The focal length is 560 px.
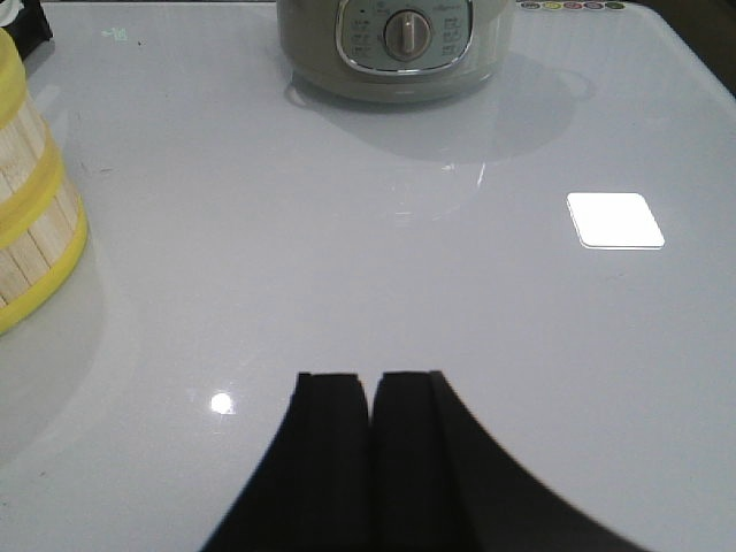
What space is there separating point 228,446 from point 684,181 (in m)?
0.417

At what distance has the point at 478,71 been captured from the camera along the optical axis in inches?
21.34

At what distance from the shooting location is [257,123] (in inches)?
21.54

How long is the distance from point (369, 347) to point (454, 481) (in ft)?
0.877

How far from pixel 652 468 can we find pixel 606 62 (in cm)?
48.6

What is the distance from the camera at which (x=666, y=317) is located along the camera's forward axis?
1.219 ft

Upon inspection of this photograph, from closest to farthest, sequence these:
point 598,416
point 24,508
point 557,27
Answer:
point 24,508 → point 598,416 → point 557,27

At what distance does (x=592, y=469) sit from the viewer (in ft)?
0.981

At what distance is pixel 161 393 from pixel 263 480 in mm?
273

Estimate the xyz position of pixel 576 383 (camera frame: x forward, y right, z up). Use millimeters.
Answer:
(336, 125, -71)

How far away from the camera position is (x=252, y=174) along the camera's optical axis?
48.7cm

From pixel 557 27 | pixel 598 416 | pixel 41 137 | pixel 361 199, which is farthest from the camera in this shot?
pixel 557 27

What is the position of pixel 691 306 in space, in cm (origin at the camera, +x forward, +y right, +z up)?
(37.8, 21.7, -2.9)

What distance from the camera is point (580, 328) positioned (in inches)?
14.37

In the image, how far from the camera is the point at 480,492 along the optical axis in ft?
0.259

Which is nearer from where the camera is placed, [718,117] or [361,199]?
[361,199]

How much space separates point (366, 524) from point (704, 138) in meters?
0.567

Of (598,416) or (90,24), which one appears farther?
(90,24)

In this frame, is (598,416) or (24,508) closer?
(24,508)

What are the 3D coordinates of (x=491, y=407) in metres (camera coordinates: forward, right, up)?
(0.324, 0.073, -0.083)

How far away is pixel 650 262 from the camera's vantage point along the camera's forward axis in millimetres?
407

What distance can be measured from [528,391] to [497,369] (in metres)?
0.021

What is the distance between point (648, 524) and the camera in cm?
27.9
